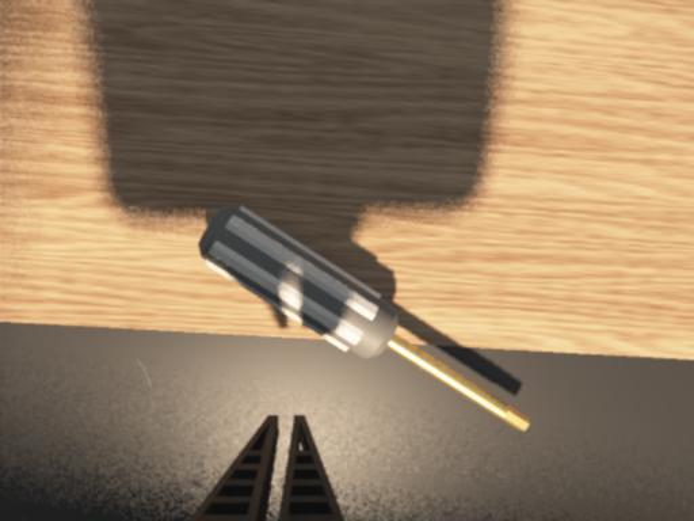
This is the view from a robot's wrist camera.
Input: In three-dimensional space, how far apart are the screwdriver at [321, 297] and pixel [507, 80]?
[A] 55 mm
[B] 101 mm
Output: [B] 101 mm
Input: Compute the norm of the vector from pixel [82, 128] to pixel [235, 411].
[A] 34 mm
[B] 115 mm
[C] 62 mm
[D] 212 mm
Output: [B] 115 mm
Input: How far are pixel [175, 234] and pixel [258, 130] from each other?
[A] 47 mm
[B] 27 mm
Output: [A] 47 mm
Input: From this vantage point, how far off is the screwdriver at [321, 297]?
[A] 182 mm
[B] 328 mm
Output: [A] 182 mm
